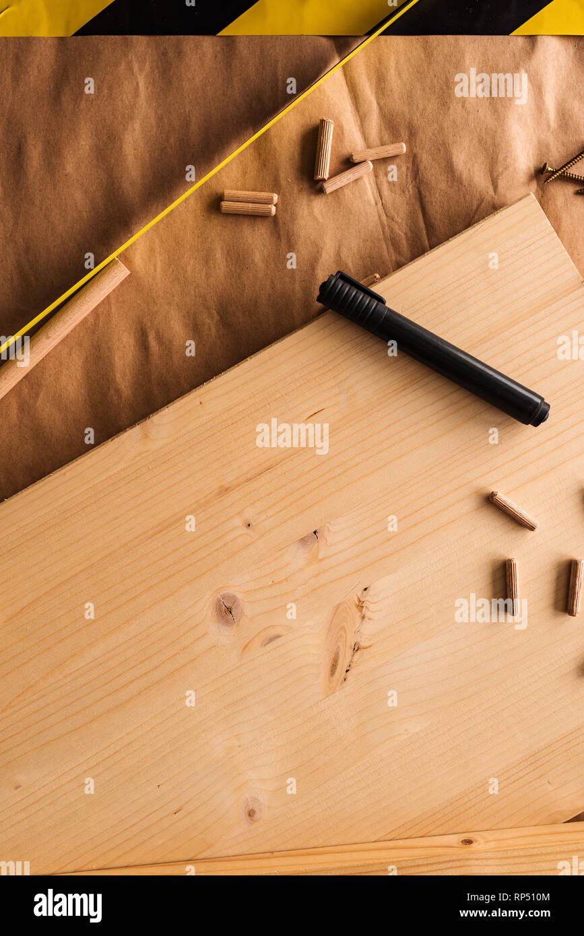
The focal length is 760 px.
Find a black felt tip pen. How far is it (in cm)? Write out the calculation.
Position in the image: (432, 349)
Edge pixels: (323, 283), (545, 419)
Size in the image = √((545 - 323)² + (419 - 283)²) = 260 px
Physical size ≈ 13.2 cm
Depth = focal length · physical size / size in the image = 760 · 13.2 / 260 = 38.6 cm
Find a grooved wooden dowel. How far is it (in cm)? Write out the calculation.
Position in the image: (324, 149)
Edge pixels: (319, 180), (326, 118)
Size in the image = √((326 - 319)² + (180 - 118)²) = 62 px
Physical size ≈ 3.6 cm
Depth = focal length · physical size / size in the image = 760 · 3.6 / 62 = 44.1 cm
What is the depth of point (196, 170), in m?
0.418
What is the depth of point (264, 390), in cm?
39.3
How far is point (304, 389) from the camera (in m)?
0.394
